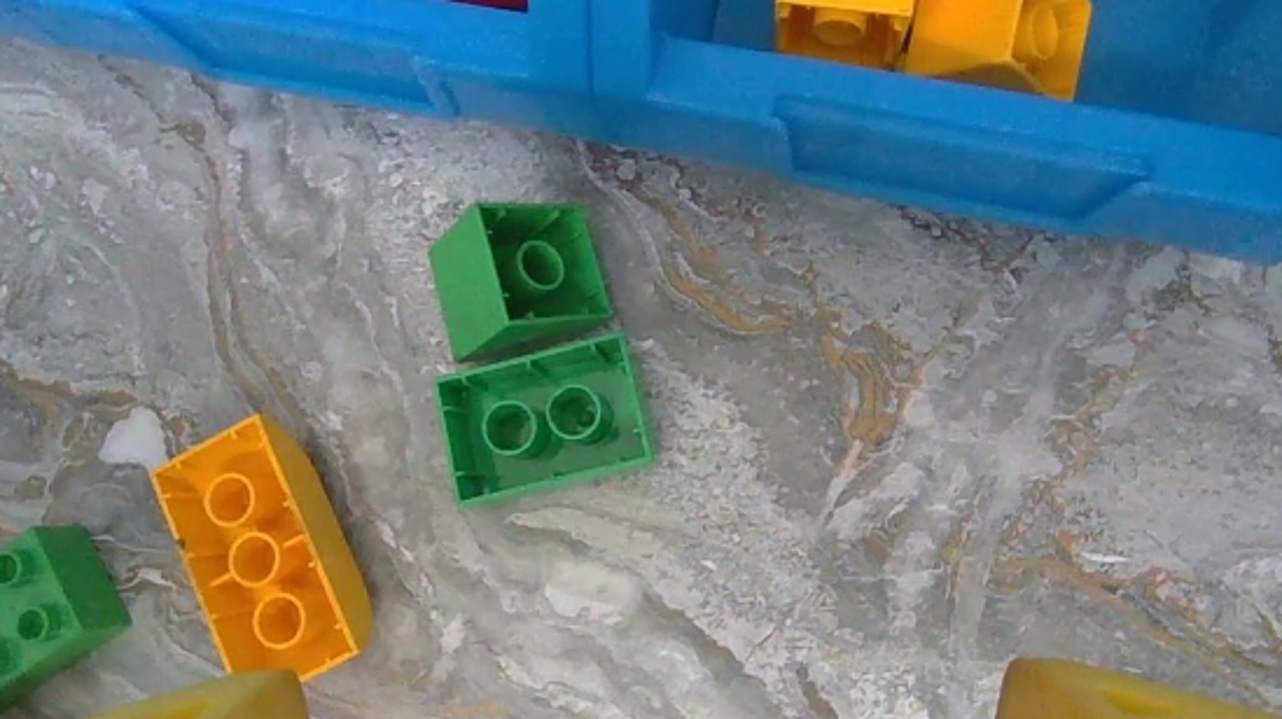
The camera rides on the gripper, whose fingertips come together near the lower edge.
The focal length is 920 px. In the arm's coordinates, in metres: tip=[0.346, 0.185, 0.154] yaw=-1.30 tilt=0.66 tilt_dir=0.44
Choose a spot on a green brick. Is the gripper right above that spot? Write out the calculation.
Green brick: pixel (17, 619)
Spot straight below the gripper: (725, 621)
Error right in the picture ≈ -0.173 m
Error up in the picture ≈ 0.004 m
Picture right, in the arm's axes = (cos(yaw), sin(yaw)) = (cos(-1.30), sin(-1.30)) = (0.267, -0.964)
Picture up, in the arm's axes = (-sin(yaw), cos(yaw)) = (0.964, 0.267)
Move = error right · picture right + error up · picture up = -0.173 · (0.267, -0.964) + 0.004 · (0.964, 0.267) = (-0.042, 0.168) m
New position = tip + move = (0.346, 0.185) + (-0.042, 0.168) = (0.304, 0.353) m
Distance to move = √((-0.042)² + 0.168²) = 0.173 m
Lined up (within 0.02 m)? 0.173 ≥ 0.02, so no
